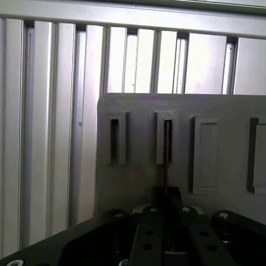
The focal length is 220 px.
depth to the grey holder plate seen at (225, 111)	16 centimeters
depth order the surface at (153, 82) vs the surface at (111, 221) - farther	The surface at (153, 82)
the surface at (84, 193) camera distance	18 centimeters
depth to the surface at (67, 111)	18 centimeters
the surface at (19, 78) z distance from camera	18 centimeters
